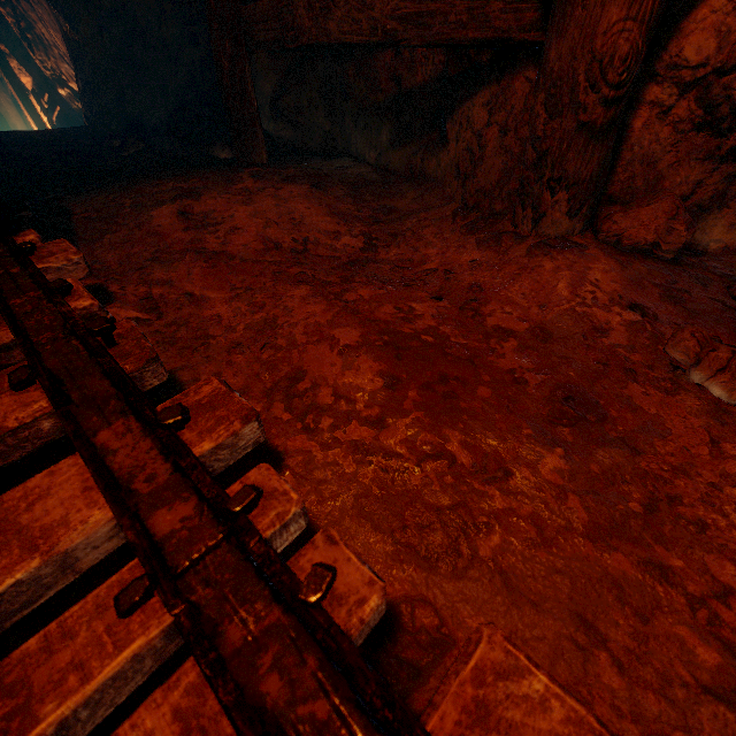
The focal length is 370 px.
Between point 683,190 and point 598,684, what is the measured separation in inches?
73.8

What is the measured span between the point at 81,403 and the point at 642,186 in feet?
6.88

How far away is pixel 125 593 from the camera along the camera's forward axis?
0.53 m

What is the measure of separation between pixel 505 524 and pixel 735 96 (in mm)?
1840

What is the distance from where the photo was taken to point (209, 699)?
1.53 feet

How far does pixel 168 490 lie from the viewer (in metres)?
0.58

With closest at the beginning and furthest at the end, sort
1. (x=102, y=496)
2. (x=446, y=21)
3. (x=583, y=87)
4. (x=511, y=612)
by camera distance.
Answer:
1. (x=102, y=496)
2. (x=511, y=612)
3. (x=583, y=87)
4. (x=446, y=21)

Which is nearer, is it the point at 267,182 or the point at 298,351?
the point at 298,351

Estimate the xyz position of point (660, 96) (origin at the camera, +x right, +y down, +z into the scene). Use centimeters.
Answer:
(111, -103, 140)

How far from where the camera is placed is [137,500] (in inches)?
22.4

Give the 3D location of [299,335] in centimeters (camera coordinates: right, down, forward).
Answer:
(-26, -13, 141)

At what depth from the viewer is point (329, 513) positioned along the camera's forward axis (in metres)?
0.90

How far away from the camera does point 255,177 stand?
2.60 m

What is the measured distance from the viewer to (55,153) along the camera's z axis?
4027 mm

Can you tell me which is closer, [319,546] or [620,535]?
[319,546]

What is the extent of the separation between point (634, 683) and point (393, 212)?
2303 millimetres

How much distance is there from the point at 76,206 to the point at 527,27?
2.83 meters

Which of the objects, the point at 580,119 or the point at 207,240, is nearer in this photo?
the point at 580,119

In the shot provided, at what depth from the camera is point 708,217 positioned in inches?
65.1

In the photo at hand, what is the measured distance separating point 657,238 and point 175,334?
78.5 inches

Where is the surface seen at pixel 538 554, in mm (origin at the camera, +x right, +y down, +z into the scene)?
(368, 403, 793)

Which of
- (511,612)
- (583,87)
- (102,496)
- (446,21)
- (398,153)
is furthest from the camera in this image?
(398,153)

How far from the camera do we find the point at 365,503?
0.90m
